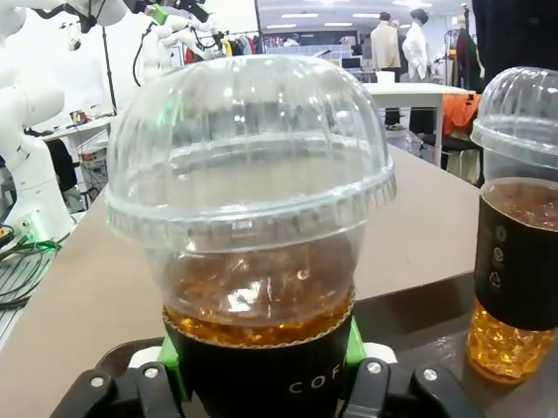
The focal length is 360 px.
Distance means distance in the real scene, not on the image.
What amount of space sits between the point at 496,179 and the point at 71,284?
384 millimetres

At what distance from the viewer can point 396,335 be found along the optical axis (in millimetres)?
233

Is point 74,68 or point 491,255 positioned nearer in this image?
point 491,255

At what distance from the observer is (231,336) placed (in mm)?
90

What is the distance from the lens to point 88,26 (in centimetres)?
53.8

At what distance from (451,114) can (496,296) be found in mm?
3096

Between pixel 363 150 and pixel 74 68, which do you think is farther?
pixel 74 68

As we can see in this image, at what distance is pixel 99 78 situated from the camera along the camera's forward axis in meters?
2.31

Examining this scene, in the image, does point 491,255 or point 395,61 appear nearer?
point 491,255

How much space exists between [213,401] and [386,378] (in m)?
0.06

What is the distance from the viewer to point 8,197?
3.02 meters

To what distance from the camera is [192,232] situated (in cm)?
7.7

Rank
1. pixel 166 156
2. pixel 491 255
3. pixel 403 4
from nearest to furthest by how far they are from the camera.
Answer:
pixel 166 156 < pixel 491 255 < pixel 403 4

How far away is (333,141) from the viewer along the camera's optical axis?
8.3 centimetres

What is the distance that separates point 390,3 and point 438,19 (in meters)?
0.96

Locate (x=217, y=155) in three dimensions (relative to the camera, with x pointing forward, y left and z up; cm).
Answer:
(7.9, 1.4, 1.2)

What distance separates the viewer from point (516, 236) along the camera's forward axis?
0.14 metres

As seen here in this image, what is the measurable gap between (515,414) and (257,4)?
507.8cm

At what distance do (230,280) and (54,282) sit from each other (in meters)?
0.35

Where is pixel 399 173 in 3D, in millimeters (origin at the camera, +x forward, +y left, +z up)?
(559, -195, 57)

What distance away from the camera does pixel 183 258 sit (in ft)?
0.28

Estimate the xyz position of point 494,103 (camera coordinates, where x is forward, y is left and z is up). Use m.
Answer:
(0.143, -0.101, 0.050)

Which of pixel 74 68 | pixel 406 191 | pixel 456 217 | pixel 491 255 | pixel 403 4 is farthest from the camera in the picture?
pixel 403 4
